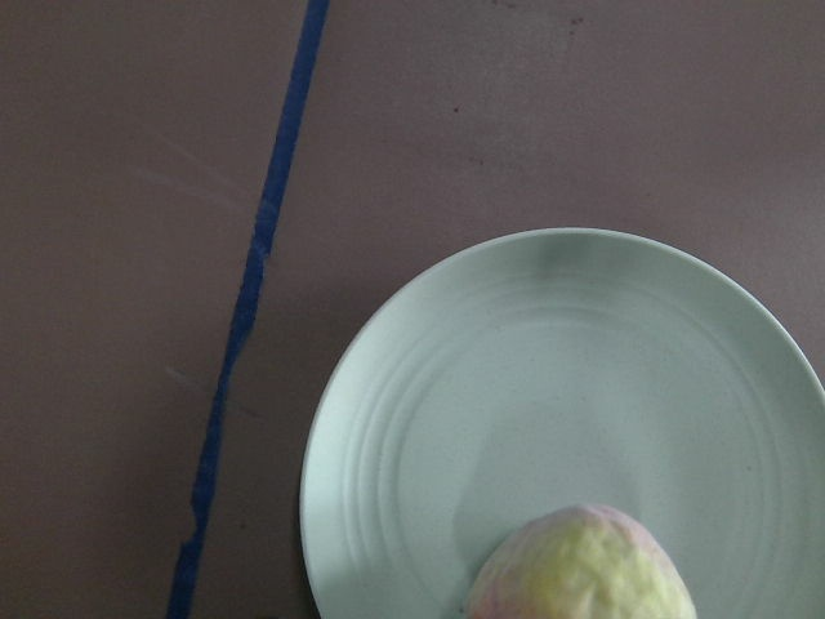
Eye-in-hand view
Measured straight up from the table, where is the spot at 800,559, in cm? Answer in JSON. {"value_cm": 2.2}
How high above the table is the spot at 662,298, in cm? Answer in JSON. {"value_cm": 1.6}
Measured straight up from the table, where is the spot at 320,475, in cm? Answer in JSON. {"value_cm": 2.4}
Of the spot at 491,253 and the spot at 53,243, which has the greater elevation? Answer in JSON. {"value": "spot at 491,253"}
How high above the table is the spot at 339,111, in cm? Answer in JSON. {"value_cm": 0.0}
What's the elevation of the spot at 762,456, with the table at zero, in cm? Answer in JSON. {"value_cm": 1.6}
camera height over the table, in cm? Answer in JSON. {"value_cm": 27.8}
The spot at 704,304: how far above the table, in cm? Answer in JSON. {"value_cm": 1.9}
